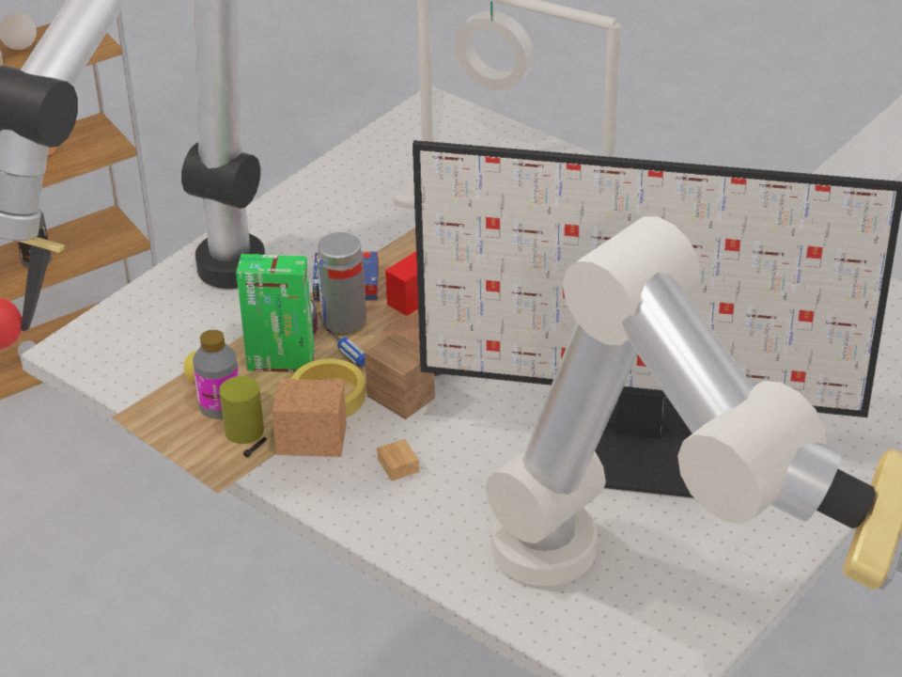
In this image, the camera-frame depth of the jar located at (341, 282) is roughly 2.44 meters.
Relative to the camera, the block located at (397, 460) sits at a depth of 2.28 meters.
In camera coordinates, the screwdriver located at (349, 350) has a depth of 2.45 meters.
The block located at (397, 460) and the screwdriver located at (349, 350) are 0.22 meters apart.
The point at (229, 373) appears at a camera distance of 2.34 meters.
